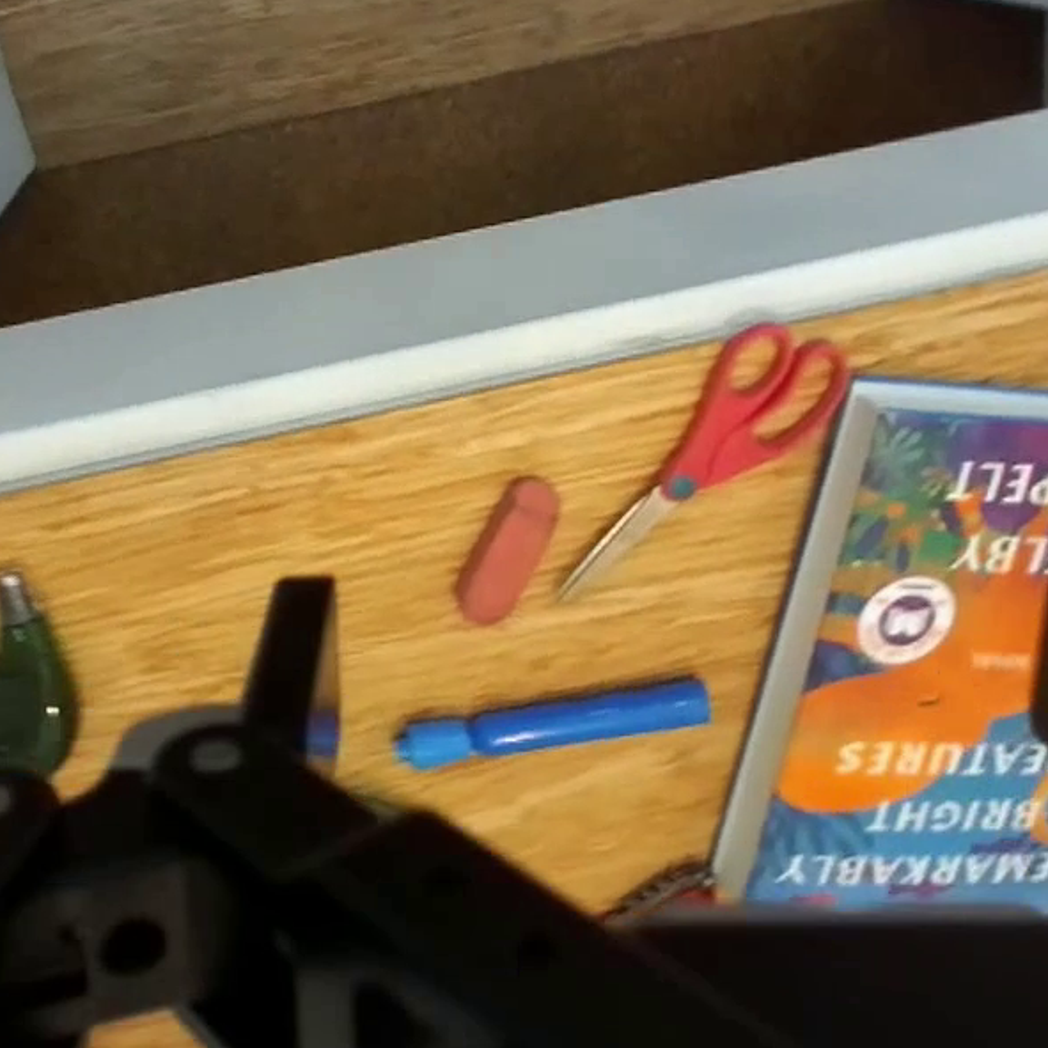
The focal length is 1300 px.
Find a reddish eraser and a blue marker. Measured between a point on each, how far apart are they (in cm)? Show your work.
Reddish eraser: pixel (509, 548), depth ≈ 47.3 cm
Blue marker: pixel (651, 708), depth ≈ 51.0 cm
Gap in the image plane ≈ 8.6 cm
Depth gap = 51.0 - 47.3 = 3.7 cm
Distance = √(gap in the image plane² + depth gap²) = √(8.6² + 3.7²) = 9.4 cm
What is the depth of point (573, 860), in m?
0.556
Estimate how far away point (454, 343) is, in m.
0.456
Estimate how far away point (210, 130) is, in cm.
110.8
